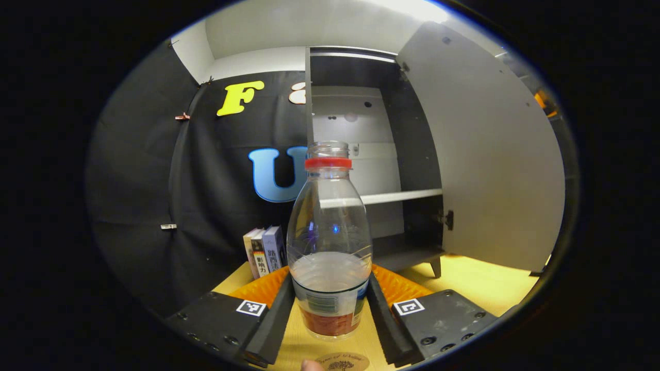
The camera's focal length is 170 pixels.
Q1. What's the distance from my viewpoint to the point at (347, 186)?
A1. It's 4.1 inches away.

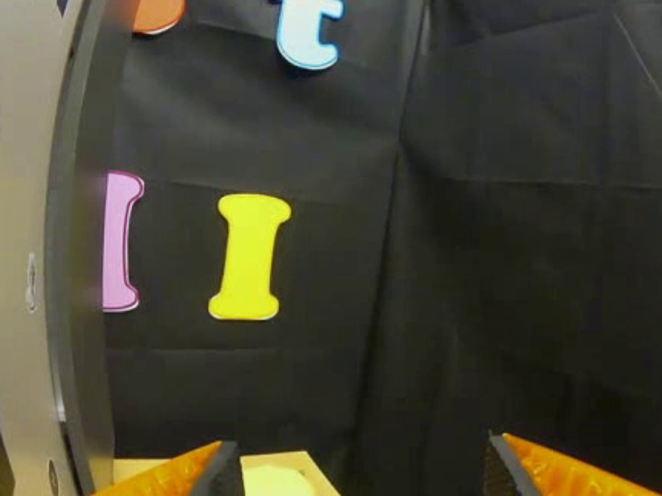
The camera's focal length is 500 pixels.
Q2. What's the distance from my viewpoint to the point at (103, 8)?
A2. It's 12.9 inches away.

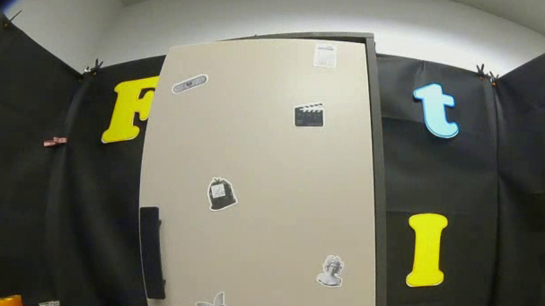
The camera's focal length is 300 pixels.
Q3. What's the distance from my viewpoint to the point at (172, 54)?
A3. It's 16.6 inches away.

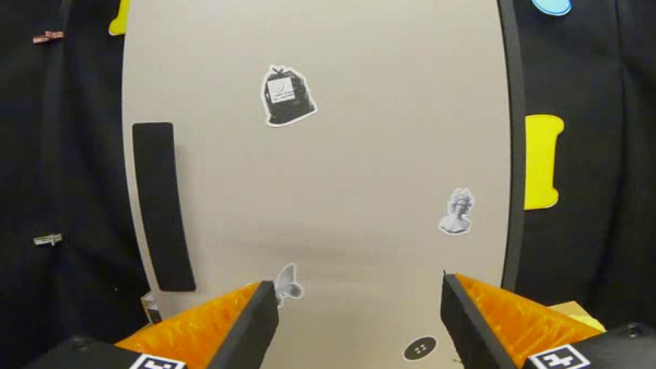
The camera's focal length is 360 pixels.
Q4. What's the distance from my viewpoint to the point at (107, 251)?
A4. It's 33.6 inches away.

